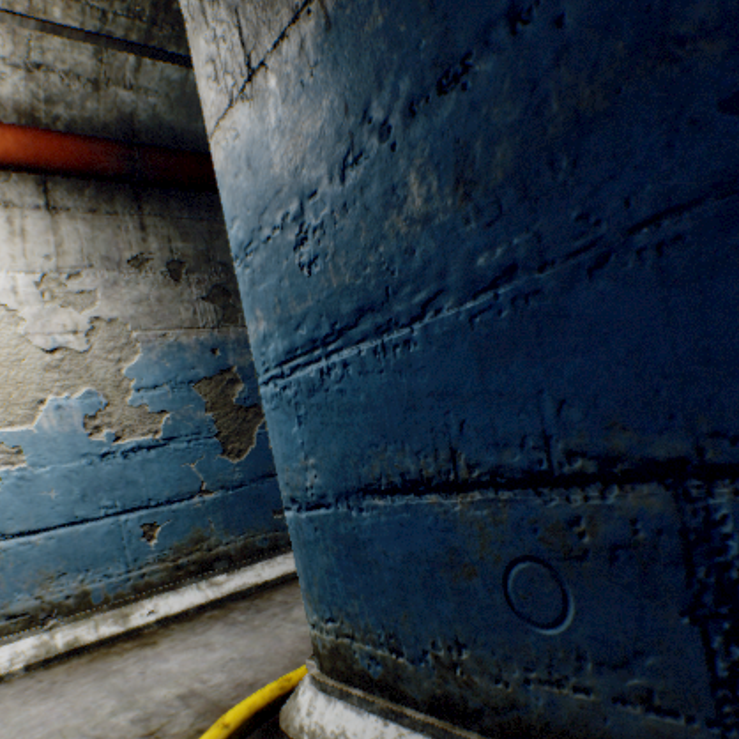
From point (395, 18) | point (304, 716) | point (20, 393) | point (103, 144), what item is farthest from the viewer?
point (103, 144)

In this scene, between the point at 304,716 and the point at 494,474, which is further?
the point at 304,716

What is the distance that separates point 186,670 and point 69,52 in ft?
9.77

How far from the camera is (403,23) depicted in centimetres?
101

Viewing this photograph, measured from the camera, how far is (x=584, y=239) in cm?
80

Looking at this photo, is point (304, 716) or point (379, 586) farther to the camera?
point (304, 716)

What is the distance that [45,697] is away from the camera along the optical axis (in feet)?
6.47

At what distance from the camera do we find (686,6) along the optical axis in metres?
0.71

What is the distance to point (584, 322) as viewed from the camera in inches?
31.7

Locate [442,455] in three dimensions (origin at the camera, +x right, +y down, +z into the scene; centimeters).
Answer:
(13, 16, 101)

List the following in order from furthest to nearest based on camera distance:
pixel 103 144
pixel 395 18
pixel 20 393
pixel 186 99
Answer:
pixel 186 99
pixel 103 144
pixel 20 393
pixel 395 18

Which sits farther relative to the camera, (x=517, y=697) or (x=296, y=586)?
(x=296, y=586)

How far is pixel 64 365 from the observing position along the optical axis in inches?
113

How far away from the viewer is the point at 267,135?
1.34 metres

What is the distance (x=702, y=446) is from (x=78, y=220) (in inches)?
127

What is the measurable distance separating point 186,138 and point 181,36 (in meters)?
0.51

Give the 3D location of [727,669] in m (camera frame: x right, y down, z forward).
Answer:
(0.44, 0.37, 0.68)

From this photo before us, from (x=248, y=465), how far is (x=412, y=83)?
2.74m

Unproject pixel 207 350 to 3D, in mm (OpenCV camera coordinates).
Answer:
(-991, -96, 3411)

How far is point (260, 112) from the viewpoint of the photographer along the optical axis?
4.44ft

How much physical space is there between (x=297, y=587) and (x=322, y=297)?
2273 mm

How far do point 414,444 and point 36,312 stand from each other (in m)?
2.57

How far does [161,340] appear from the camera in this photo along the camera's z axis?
3241mm
